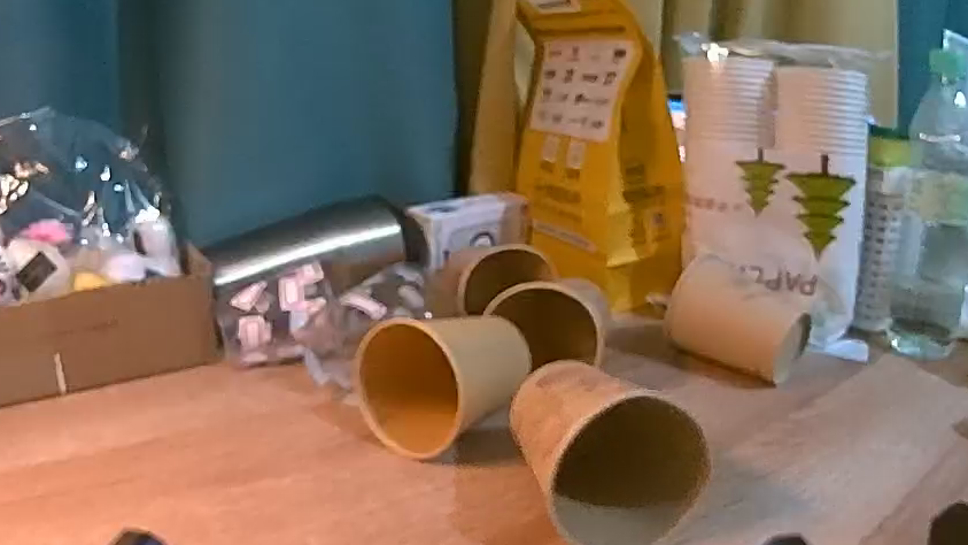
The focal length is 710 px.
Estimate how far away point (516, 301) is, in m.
0.413
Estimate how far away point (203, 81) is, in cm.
46.5
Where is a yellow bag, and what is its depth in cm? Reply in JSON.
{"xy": [597, 150], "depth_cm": 53.1}
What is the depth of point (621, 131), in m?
0.546
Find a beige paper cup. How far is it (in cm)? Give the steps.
Location: (617, 455)
Opposite edges: (575, 363), (659, 544)
Size in pixels = √((659 - 575)² + (544 - 363)²) = 200 px
Physical size ≈ 8.8 cm
Distance = focal length · physical size / size in pixels = 710 · 8.8 / 200 = 31.2 cm
